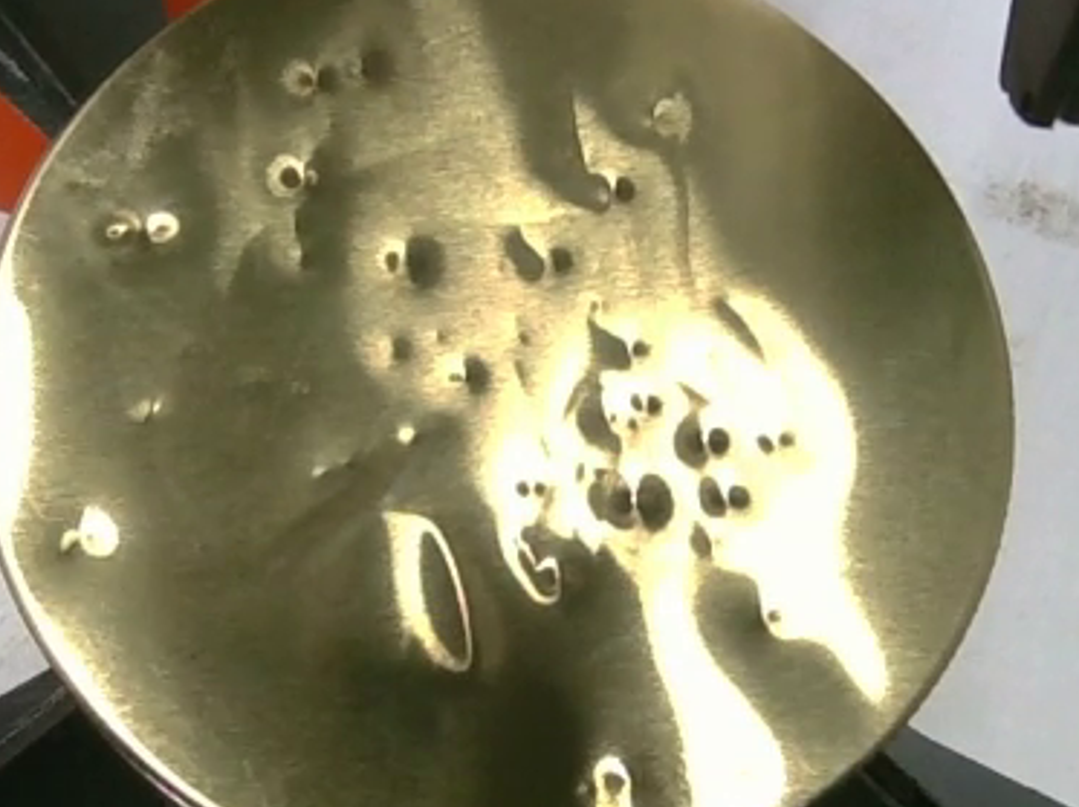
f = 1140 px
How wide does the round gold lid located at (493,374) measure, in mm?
~78 mm.
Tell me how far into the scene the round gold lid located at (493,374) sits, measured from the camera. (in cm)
~8.7 cm.
